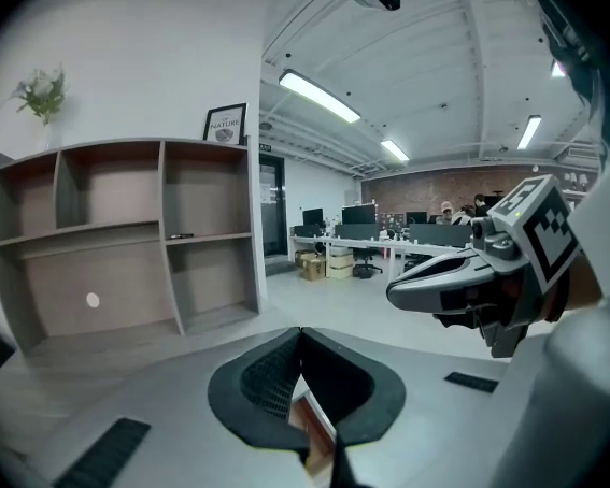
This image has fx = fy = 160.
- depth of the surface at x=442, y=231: 161.5cm
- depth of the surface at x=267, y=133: 299.4cm
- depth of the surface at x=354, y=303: 208.4cm
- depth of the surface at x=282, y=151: 339.4cm
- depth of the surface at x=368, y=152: 383.8cm
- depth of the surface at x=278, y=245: 395.2cm
